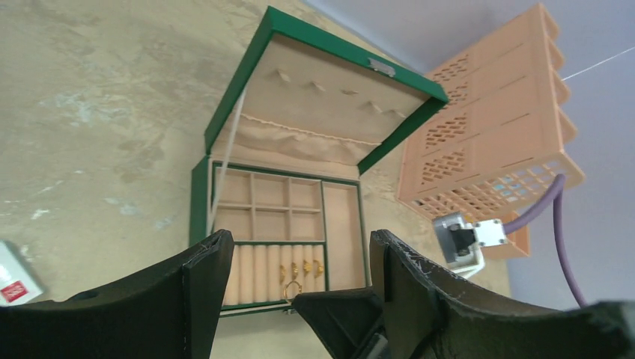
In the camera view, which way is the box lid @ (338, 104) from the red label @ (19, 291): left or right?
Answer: right
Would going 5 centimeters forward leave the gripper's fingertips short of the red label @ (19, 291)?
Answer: No.
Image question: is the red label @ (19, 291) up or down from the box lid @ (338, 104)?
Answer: down
